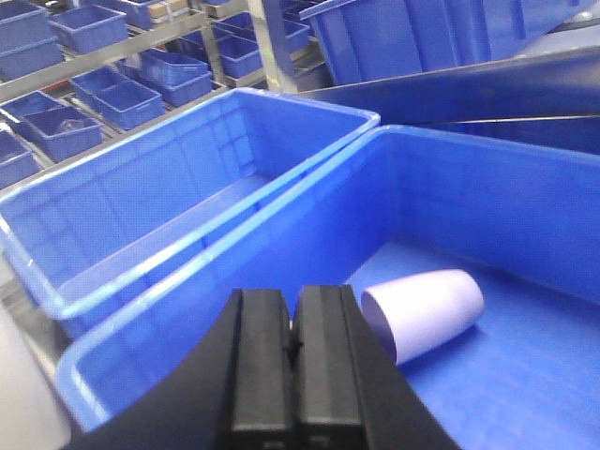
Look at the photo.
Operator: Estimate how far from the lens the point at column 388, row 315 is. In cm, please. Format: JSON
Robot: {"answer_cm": 41.7}
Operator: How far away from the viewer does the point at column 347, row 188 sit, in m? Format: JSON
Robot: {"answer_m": 0.516}
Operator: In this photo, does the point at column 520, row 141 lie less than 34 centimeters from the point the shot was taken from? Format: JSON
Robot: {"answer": false}
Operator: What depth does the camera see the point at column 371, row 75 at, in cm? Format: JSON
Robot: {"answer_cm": 83.6}
